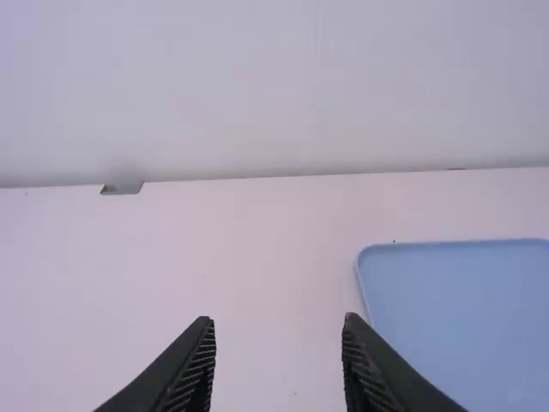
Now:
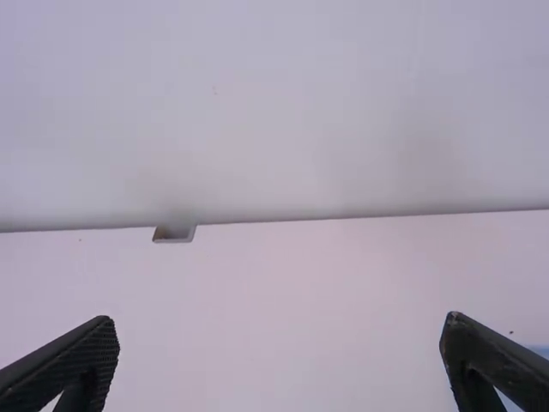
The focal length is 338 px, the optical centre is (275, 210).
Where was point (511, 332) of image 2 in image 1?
[395, 240]
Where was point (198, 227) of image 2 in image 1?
[144, 183]
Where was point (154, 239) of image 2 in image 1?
[103, 192]
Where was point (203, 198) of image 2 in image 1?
[151, 157]
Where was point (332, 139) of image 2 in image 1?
[260, 101]
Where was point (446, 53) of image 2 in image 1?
[339, 34]
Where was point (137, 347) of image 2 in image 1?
[82, 265]
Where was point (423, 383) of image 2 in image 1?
[328, 273]
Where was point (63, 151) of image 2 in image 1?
[21, 102]
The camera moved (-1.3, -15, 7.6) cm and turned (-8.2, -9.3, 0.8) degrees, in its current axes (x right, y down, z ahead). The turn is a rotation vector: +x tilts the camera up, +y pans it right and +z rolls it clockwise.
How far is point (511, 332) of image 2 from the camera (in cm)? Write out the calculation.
Same point in image 1: (395, 240)
Lens distortion: small
With the camera's turn undone = (395, 240) rotated by (8.2, 9.3, -0.8) degrees = (461, 190)
Shift in y = 190 - 332 = -142 px
Pixels from centre = 190 - 210 = -20 px
Depth = (focal length · move down - pixels from centre · move ahead) / shift = (338 · (-15) - (-20) · 7.6) / (-142) = (-5070 - (-152)) / (-142) = -4918 / (-142) = 34.6 cm
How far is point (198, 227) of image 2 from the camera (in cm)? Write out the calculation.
Same point in image 1: (144, 183)
Lens distortion: small
With the camera's turn undone = (144, 183) rotated by (8.2, 9.3, -0.8) degrees = (201, 137)
Shift in y = 137 - 227 = -90 px
Pixels from centre = 137 - 210 = -73 px
Depth = (focal length · move down - pixels from centre · move ahead) / shift = (338 · (-15) - (-73) · 7.6) / (-90) = (-5070 - (-554.8)) / (-90) = -4515.2 / (-90) = 50.2 cm
